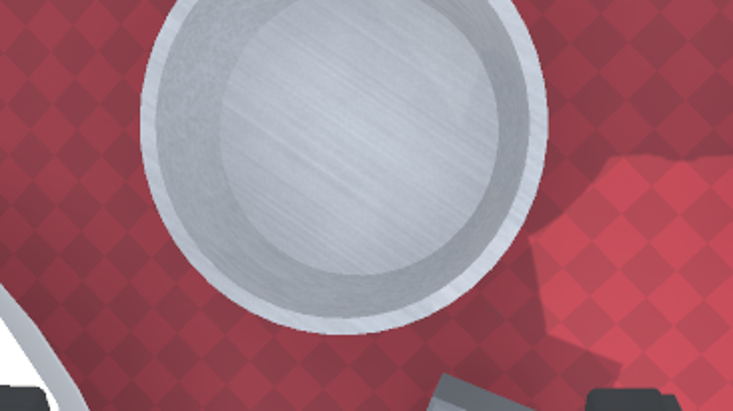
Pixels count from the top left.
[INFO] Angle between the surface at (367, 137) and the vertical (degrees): 90
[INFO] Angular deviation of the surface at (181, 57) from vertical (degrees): 15
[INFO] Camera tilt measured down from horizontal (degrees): 79
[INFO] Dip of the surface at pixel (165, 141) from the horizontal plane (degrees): 75
